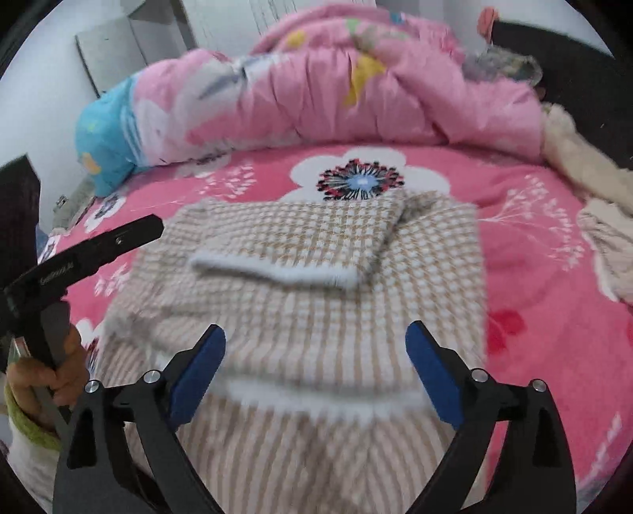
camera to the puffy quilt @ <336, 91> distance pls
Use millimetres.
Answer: ~353 mm.
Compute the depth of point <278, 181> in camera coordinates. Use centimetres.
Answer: ~39.4 cm.
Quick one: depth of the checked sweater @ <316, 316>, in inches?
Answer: ~7.9 in.
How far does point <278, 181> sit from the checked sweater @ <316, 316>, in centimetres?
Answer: ~27.2 cm.
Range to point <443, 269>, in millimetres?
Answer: ~194 mm.
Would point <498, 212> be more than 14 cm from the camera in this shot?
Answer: Yes.
